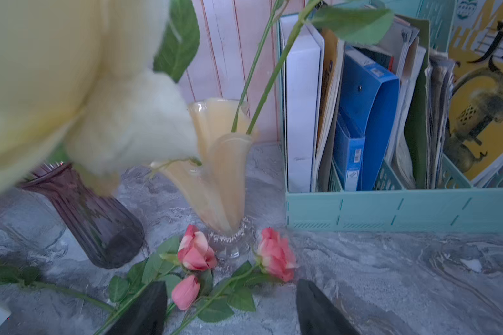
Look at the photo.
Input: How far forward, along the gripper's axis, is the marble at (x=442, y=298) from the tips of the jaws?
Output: ~12.8 centimeters.
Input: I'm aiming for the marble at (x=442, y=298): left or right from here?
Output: Right.
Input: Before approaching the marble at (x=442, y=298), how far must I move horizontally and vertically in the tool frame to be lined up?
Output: Right 28.2 centimeters; down 18.9 centimeters.
